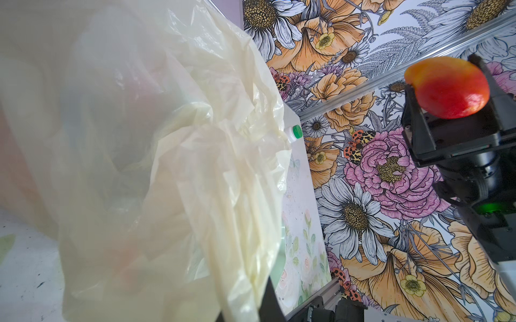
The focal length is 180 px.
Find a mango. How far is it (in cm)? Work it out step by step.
Pixel: (448, 83)
Endpoints: (436, 57), (462, 117)
Size in the image = √((462 − 436)² + (117 − 57)²) = 65 px
Actual size ≈ 7.5 cm
Distance = focal length × actual size ÷ size in the image = 180 × 7.5 ÷ 65 = 20.8 cm
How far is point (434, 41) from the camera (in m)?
0.680
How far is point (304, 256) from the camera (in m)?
0.595
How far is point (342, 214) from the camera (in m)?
0.801
